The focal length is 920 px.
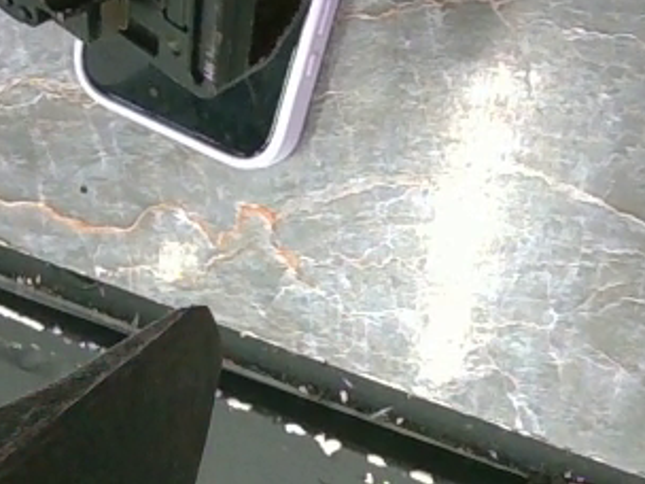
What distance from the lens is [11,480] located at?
0.296ft

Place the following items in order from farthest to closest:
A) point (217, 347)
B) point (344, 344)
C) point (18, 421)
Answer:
point (344, 344) > point (217, 347) > point (18, 421)

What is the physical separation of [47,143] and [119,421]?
223mm

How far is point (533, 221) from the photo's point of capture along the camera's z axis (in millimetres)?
240

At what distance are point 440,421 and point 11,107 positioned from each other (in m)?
0.177

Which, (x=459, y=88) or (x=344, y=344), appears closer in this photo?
(x=459, y=88)

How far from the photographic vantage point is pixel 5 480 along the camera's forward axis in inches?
3.52

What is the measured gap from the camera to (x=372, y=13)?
0.252 meters

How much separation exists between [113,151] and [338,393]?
106 millimetres

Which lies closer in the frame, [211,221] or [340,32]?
[340,32]

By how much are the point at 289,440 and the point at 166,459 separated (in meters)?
0.170

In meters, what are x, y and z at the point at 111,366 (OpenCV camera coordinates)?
(-0.025, 0.015, 0.120)

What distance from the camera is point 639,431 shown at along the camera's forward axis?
237 millimetres

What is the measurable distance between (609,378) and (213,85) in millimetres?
130

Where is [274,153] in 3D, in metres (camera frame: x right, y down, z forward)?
(-0.012, -0.025, 0.263)

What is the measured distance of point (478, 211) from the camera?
24.8 cm

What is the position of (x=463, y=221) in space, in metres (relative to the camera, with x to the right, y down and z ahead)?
(0.040, -0.006, 0.251)

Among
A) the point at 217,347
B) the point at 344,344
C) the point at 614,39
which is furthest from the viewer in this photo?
the point at 344,344

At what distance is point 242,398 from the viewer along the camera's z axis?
302mm

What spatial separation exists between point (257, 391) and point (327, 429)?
1.06 inches

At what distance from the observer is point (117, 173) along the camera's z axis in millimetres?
308

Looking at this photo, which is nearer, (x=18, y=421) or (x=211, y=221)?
(x=18, y=421)

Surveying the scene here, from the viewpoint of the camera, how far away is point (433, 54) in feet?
0.805
